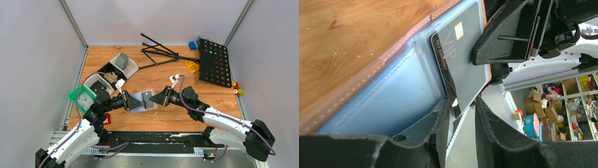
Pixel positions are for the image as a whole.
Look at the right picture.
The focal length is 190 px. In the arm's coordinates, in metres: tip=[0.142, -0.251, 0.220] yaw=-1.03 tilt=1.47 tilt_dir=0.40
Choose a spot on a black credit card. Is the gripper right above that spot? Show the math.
Black credit card: pixel (460, 62)
Spot straight below the gripper: (332, 133)
Gap right in the picture ~ -0.015 m, after correcting for the viewing angle (in raw pixels, the point is right of the landing spot)
Gap up in the picture ~ 0.023 m
Picture right, in the arm's axes = (cos(yaw), sin(yaw)) = (cos(-1.03), sin(-1.03)) = (0.515, -0.857)
Picture up, in the arm's axes = (-sin(yaw), cos(yaw)) = (0.857, 0.515)
Move = gap right * picture right + gap up * picture up = -0.015 * (0.515, -0.857) + 0.023 * (0.857, 0.515) = (0.012, 0.025) m
Goal = tip + move = (0.142, -0.251) + (0.012, 0.025) = (0.154, -0.226) m
Length of the move = sqrt(0.012**2 + 0.025**2) = 0.028 m
Lined up (within 0.02 m)? 0.028 >= 0.02, so no
